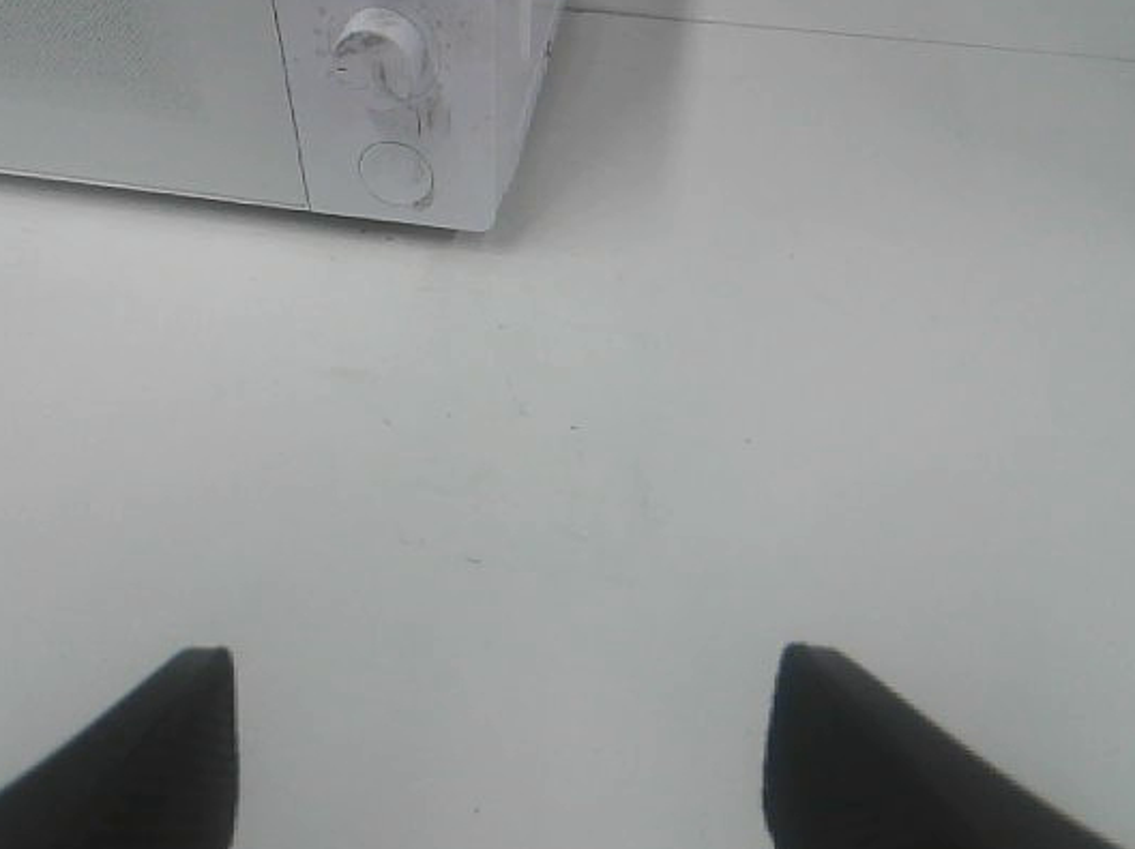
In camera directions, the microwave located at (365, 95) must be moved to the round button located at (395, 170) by 8 millimetres to the right, 19 millimetres down and 49 millimetres forward.
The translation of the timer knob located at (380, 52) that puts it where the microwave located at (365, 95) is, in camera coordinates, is 8 millimetres to the left, 12 millimetres down and 16 millimetres forward.
